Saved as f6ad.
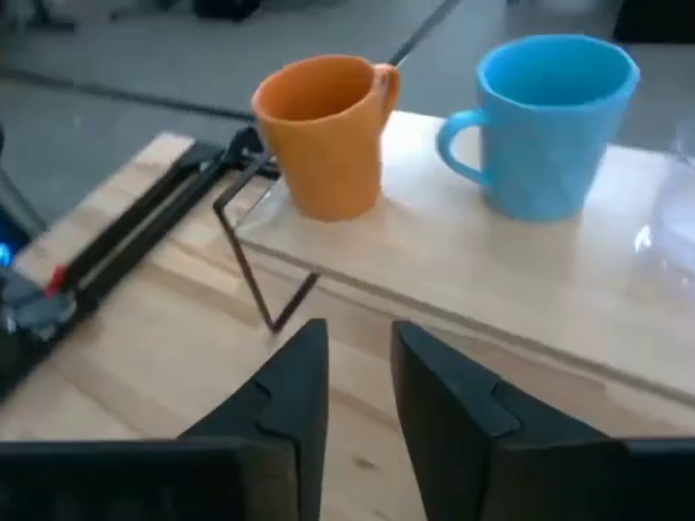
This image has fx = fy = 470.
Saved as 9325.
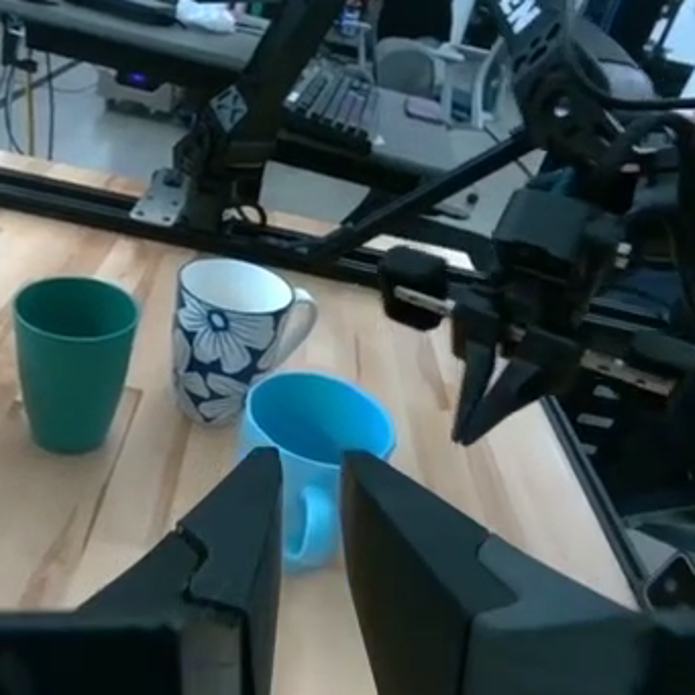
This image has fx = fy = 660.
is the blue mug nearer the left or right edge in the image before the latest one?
right
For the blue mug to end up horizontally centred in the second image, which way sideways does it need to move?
right
